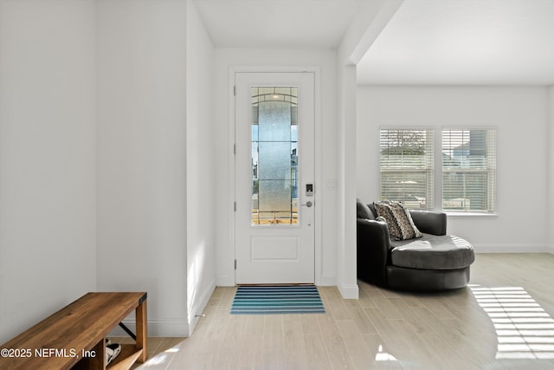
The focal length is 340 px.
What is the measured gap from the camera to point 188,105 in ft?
8.48

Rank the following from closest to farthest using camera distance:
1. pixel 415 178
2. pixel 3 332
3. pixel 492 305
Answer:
pixel 3 332, pixel 492 305, pixel 415 178

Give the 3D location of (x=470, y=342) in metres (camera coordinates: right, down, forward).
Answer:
(1.37, 1.12, 2.42)

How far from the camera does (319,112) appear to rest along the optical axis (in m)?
3.74

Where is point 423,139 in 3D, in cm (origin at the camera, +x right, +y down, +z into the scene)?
(227, -71, 527)

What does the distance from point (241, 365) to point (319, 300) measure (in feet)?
4.37

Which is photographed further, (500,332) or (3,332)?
(500,332)

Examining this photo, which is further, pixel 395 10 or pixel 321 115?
pixel 321 115

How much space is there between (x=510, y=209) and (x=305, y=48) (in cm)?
413

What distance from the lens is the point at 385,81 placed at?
498 cm

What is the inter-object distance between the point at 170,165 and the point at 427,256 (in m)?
2.61

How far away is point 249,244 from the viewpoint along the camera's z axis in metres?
3.78

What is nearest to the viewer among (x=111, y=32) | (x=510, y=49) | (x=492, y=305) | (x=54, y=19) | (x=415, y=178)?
(x=54, y=19)

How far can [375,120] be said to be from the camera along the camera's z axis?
5.18 meters

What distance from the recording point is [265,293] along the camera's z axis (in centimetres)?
351

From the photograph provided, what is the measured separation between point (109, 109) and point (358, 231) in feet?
9.00

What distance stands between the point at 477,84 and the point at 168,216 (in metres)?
4.93

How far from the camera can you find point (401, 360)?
2.16 m

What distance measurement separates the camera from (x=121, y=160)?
8.34 feet

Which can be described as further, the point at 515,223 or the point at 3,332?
the point at 515,223

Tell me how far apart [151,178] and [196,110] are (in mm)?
724

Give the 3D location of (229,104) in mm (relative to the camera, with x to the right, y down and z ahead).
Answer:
(-514, -877, 3719)

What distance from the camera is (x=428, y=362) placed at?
2.14 metres
